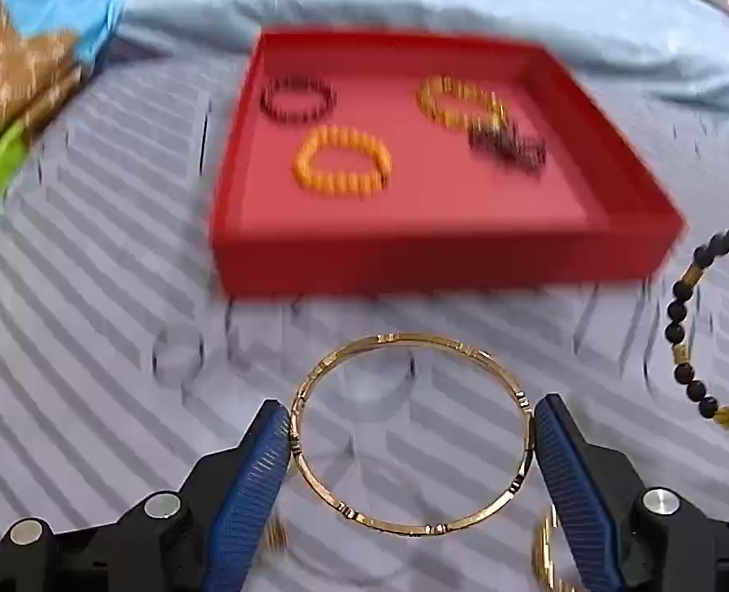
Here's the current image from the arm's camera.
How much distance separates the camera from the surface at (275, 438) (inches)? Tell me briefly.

The depth of the surface at (275, 438) is 4 in.

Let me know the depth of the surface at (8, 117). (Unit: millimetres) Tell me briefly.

In camera coordinates, the surface at (8, 117) has a depth of 313 mm.

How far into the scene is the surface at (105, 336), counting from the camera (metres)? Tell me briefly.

The range from the camera to the surface at (105, 336) is 0.23 m.

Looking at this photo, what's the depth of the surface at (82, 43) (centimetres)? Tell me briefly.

The surface at (82, 43) has a depth from the camera of 40 cm.

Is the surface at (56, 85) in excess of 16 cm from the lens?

yep

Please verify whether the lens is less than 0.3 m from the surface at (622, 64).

nope

